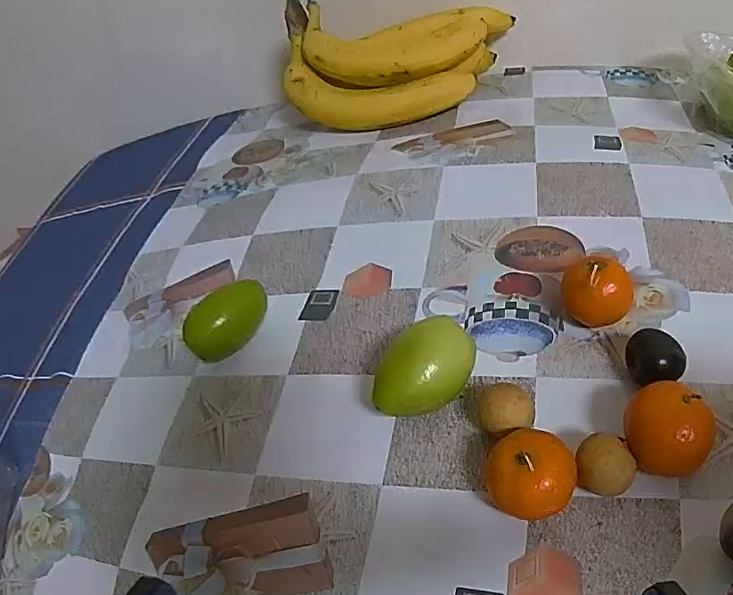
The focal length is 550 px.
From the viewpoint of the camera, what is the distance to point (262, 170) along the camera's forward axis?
47.8 centimetres

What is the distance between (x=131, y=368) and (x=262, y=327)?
0.100 meters

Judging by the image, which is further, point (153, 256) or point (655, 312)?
point (153, 256)

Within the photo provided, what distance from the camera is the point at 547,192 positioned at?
0.351 m

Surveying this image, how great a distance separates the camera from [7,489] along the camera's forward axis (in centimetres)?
30.4

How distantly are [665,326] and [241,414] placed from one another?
9.16 inches

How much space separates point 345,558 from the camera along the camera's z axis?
21.6 centimetres

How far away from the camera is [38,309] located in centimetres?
45.1

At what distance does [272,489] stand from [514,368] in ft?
0.437

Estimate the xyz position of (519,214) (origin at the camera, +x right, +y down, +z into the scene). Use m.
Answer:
(0.097, -0.056, 0.343)

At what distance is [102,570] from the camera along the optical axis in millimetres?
242

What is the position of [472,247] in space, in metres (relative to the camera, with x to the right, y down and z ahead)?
(0.064, -0.032, 0.332)

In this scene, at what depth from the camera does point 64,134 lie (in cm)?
67.6

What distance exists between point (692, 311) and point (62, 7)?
731mm

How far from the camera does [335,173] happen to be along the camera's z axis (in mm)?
435

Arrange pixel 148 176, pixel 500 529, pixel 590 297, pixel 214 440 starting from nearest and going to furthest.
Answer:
1. pixel 500 529
2. pixel 590 297
3. pixel 214 440
4. pixel 148 176

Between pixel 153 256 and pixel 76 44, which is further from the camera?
pixel 76 44

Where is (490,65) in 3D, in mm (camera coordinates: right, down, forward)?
(118, -240, 511)

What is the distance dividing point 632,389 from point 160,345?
29.0 centimetres

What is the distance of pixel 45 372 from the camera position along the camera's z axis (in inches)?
14.86

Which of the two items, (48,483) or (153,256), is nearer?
(48,483)

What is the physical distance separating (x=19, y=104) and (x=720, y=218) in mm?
838

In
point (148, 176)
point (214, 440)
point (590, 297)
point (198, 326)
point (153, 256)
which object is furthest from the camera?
point (148, 176)
